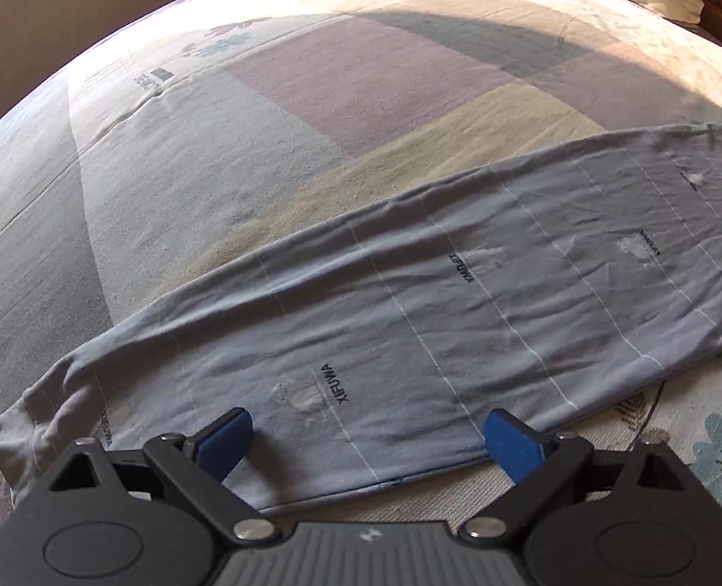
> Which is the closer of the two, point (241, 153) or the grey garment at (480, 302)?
The grey garment at (480, 302).
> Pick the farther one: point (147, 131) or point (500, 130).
Point (147, 131).
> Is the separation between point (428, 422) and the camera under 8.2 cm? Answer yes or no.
No.
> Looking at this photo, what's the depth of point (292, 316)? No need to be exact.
18 cm.
